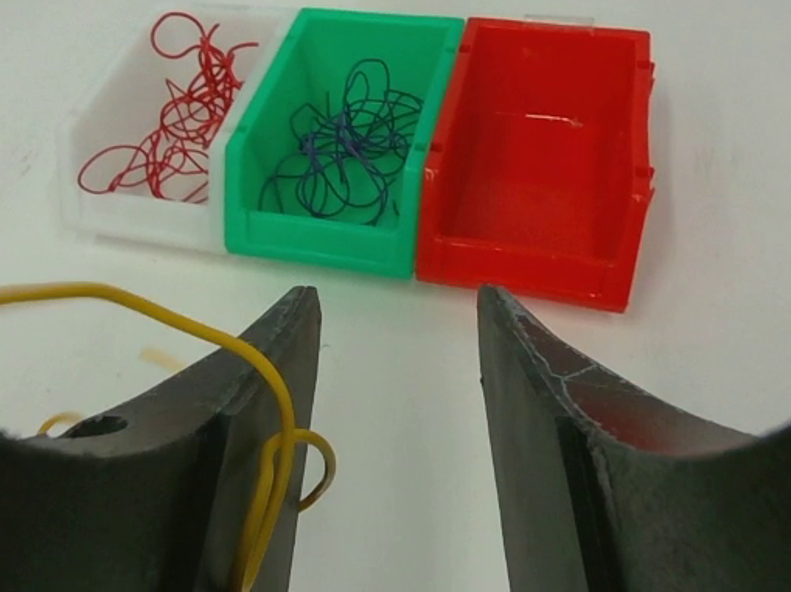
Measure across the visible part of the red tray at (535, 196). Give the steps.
Actual span: about 12.2 cm
Opposite edges: (433, 140), (652, 175)
Apparent span = sqrt((652 - 433)^2 + (175 - 140)^2) = 222 px
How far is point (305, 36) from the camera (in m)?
0.469
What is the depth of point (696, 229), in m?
0.426
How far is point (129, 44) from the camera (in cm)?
48.0
